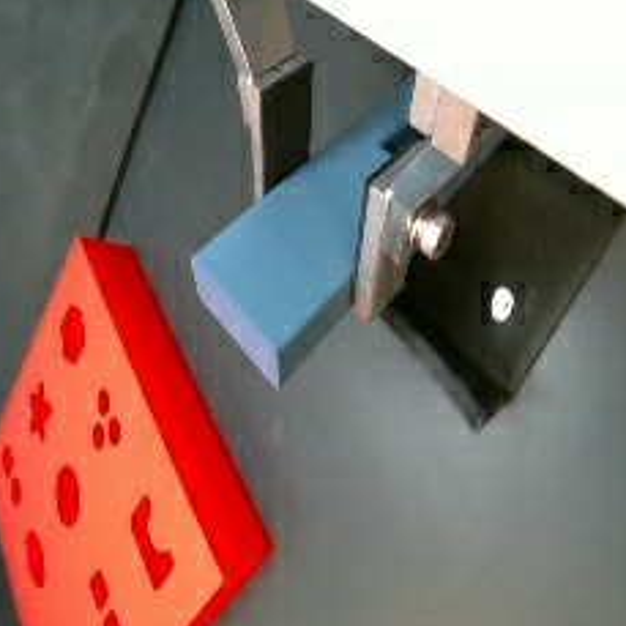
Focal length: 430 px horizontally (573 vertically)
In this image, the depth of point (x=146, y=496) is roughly 27.9 cm.
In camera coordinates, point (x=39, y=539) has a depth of 34.5 cm.
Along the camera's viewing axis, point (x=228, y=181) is 31.6 cm out.
